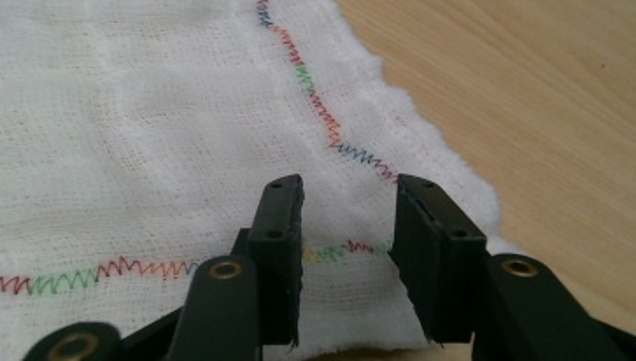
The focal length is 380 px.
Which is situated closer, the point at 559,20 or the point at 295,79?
the point at 295,79

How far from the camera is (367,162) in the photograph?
0.370 ft

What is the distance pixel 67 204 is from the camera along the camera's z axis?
9.0cm

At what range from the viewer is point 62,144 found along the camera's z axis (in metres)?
0.10

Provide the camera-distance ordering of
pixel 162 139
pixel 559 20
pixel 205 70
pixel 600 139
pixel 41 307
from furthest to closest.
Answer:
pixel 559 20, pixel 600 139, pixel 205 70, pixel 162 139, pixel 41 307

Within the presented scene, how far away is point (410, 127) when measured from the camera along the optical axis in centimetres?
12.3

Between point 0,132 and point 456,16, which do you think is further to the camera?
point 456,16

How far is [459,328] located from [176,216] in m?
0.07

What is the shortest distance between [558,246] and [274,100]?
0.357ft

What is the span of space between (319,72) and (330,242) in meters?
0.06

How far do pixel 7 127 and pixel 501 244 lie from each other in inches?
5.50

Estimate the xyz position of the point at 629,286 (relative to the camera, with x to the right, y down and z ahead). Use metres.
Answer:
(0.108, 0.037, 0.131)

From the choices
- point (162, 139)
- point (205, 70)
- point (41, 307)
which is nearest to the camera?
point (41, 307)

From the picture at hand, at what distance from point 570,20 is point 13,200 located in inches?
9.24

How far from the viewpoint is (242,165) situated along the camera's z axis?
0.10 metres

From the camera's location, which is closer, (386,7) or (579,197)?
(579,197)

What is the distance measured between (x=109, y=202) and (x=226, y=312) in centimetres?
5.2

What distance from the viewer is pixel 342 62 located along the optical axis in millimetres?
136

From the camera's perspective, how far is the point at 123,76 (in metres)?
0.12

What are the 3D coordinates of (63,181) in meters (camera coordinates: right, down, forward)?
(-0.062, 0.000, 0.092)

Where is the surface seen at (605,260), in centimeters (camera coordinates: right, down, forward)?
(10.1, 2.8, 13.3)

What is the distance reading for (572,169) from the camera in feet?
0.48

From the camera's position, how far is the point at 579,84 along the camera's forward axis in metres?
0.17
